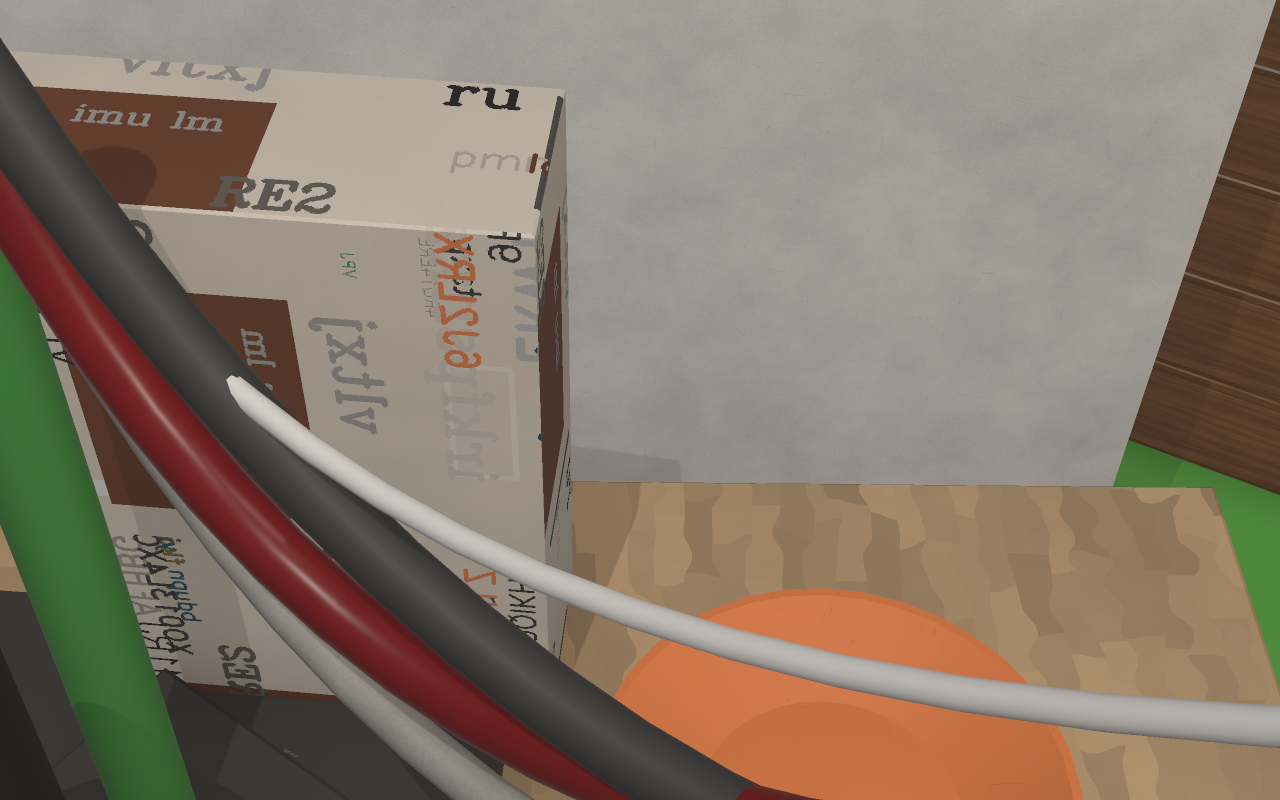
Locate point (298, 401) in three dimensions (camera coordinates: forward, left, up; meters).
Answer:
(0.461, 0.094, 0.000)

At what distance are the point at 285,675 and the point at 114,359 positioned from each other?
25.1cm

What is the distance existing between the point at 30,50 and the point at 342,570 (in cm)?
37.4

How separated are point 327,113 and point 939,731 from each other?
11.20 inches

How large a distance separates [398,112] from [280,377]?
0.079 m

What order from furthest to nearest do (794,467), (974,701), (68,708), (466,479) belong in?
(794,467) → (68,708) → (466,479) → (974,701)

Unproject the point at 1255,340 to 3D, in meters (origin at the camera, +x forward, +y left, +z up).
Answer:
(1.506, -0.556, 0.054)

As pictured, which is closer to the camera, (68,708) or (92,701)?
(92,701)

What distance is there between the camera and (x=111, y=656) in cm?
43.8

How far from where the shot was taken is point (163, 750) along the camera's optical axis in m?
0.477

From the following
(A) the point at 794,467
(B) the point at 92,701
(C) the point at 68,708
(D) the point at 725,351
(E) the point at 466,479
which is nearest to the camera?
(B) the point at 92,701

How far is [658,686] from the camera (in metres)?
0.552

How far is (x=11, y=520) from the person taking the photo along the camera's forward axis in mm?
395

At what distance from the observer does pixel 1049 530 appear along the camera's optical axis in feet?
2.058

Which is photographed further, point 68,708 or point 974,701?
point 68,708

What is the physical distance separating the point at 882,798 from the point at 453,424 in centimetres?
19.6

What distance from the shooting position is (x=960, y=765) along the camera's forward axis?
1.798 feet

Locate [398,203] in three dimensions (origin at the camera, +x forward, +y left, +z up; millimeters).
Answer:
(418, 61, 49)

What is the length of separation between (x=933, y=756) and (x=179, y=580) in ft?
0.825

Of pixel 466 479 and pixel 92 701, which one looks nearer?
pixel 92 701

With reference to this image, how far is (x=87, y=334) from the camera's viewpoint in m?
0.325

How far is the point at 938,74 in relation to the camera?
2.098 feet

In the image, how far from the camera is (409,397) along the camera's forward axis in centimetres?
45.6
